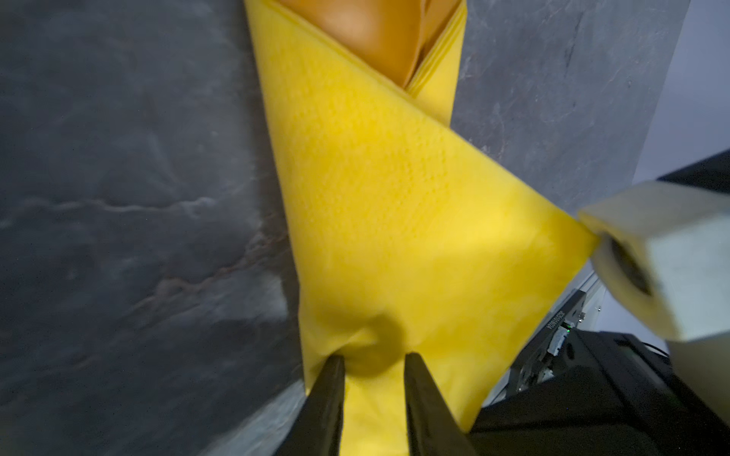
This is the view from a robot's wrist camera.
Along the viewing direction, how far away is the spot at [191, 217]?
6.4 centimeters

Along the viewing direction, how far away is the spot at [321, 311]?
8.6 centimeters

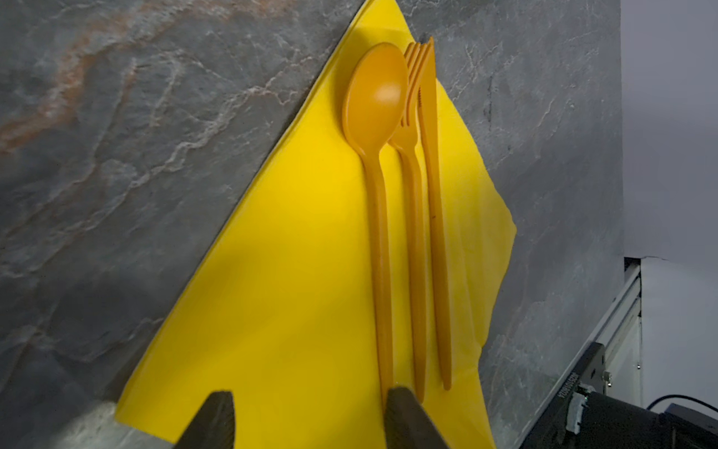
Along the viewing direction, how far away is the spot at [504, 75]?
28.1 centimeters

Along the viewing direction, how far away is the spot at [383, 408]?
8.5 centimeters

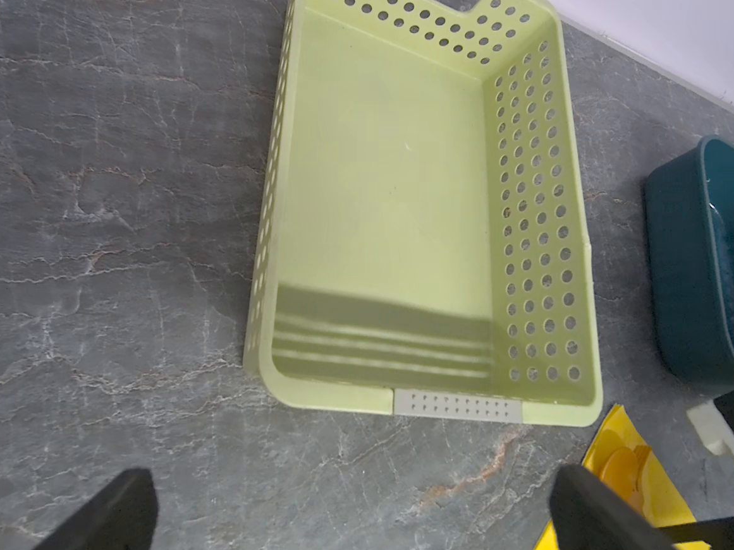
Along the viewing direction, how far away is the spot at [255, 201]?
28.0 centimeters

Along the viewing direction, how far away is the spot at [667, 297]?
43.2 centimeters

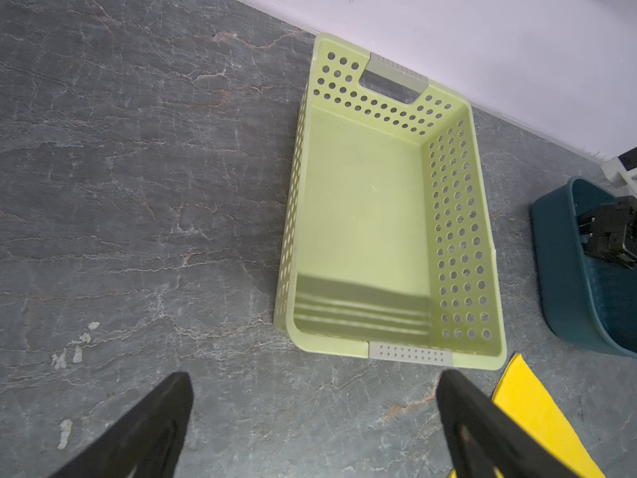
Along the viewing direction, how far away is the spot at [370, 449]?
26.4 centimeters

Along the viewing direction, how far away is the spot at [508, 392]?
34.3 centimeters

